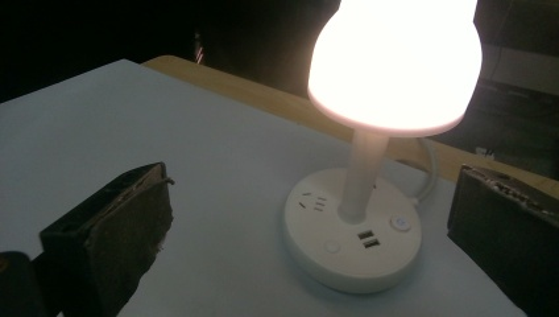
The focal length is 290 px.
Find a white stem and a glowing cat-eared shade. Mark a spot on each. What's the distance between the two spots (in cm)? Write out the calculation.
White stem: at (369, 145), depth: about 18.1 cm
Glowing cat-eared shade: at (397, 62), depth: about 13.2 cm
Difference across the image: about 3.6 cm
Depth difference = 18.1 - 13.2 = 4.9 cm
Distance = sqrt(difference across the image^2 + depth difference^2) = sqrt(3.6^2 + 4.9^2) = 6.1 cm
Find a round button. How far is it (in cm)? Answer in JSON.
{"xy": [401, 223], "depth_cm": 23.4}
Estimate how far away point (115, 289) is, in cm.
6.3
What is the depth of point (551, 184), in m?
0.346
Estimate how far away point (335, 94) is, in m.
0.150
